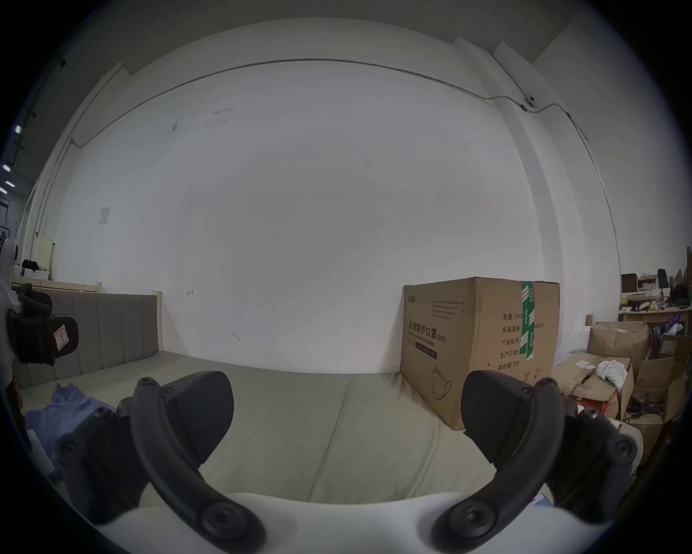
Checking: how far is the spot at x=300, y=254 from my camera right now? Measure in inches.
Approx. 43 inches.
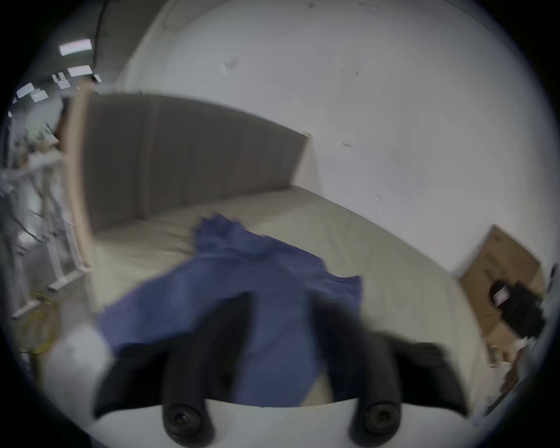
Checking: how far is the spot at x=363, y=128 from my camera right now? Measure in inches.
Approx. 33 inches.
